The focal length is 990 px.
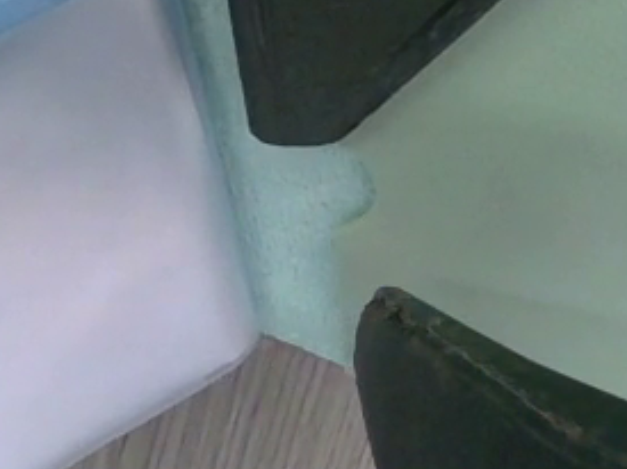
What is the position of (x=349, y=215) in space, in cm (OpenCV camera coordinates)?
(0.5, -0.3, 16.3)

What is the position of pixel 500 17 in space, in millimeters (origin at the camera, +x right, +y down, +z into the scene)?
(23, -28, 134)

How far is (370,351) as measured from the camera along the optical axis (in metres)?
0.149

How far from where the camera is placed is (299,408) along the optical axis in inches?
8.44

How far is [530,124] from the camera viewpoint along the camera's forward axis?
0.141 m

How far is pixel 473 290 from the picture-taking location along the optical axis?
0.159 metres

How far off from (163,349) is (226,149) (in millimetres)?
37

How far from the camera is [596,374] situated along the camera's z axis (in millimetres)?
157

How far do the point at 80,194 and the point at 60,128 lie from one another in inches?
0.47

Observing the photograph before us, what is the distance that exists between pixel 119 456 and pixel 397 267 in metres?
0.078

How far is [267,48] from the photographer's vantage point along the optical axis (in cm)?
12.7

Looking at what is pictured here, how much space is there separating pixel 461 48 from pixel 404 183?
0.96 inches

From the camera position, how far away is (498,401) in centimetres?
10.6

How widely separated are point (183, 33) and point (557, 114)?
0.055m

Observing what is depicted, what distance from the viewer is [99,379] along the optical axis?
6.62 inches

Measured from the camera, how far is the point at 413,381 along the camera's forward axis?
130 mm

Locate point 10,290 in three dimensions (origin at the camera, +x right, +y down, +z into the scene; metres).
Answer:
(-0.048, 0.009, 0.151)
